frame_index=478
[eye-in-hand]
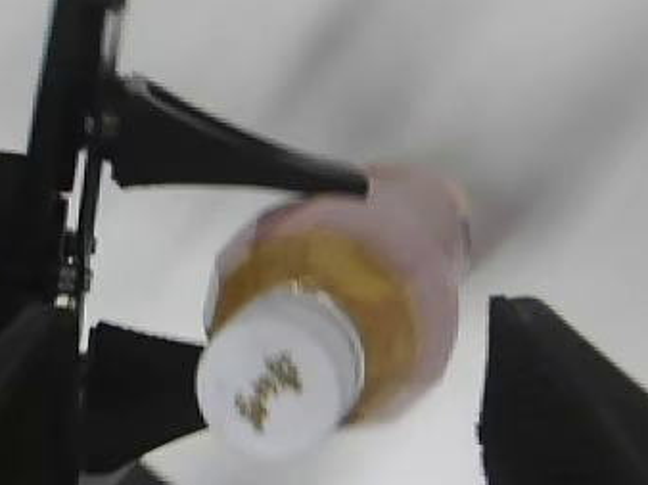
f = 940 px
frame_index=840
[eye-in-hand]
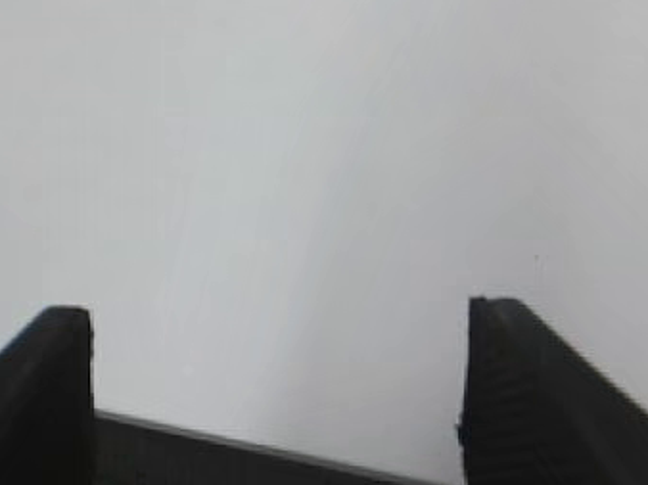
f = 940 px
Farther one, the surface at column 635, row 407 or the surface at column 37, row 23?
The surface at column 37, row 23
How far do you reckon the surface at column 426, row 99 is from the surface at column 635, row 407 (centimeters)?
29.2 cm
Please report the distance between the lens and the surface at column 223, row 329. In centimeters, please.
34.2 cm
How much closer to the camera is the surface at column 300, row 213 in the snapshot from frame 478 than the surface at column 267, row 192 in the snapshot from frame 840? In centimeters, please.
11.3 cm
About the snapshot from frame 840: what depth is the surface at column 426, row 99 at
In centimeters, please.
37.7 cm
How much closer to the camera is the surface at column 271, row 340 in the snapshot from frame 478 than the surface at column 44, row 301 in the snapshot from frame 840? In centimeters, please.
15.5 cm
